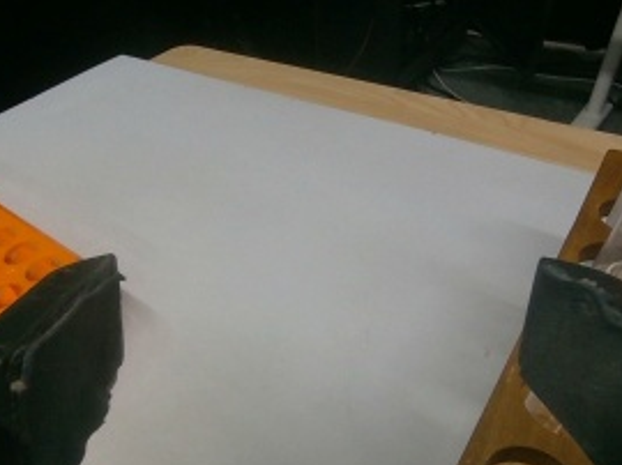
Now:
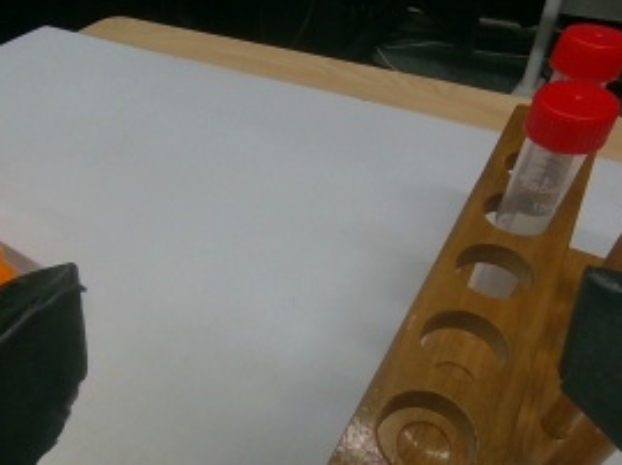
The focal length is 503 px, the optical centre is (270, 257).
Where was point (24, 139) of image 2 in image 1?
[103, 164]
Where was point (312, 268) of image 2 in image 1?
[385, 303]
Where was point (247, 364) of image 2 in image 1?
[322, 398]
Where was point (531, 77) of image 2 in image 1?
[597, 102]
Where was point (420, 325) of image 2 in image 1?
[520, 379]
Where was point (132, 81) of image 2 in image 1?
[204, 110]
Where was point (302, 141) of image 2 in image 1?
[373, 173]
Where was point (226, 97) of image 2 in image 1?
[296, 127]
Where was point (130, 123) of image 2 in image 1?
[203, 151]
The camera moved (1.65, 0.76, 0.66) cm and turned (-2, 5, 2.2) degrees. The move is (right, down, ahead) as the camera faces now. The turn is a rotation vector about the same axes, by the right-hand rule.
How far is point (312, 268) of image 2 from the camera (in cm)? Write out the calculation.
Match in image 1: (385, 303)
Lens distortion: small
With the camera's turn undone = (385, 303) rotated by (2, -5, -2.2) degrees = (341, 281)
Parallax in x = 341 - 312 = 29 px
Pixels from centre = 341 - 270 = 71 px
Depth = (focal length · move right - pixels from centre · move ahead) / parallax = (503 · 1.65 - 71 · 0.66) / 29 = (829.95 - 46.86) / 29 = 783.09 / 29 = 27.0 cm
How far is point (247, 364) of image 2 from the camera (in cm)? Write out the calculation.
Match in image 1: (322, 398)
Lens distortion: small
With the camera's turn undone = (322, 398) rotated by (2, -5, -2.2) degrees = (283, 377)
Parallax in x = 283 - 247 = 36 px
Pixels from centre = 283 - 270 = 13 px
Depth = (focal length · move right - pixels from centre · move ahead) / parallax = (503 · 1.65 - 13 · 0.66) / 36 = (829.95 - 8.58) / 36 = 821.37 / 36 = 22.8 cm
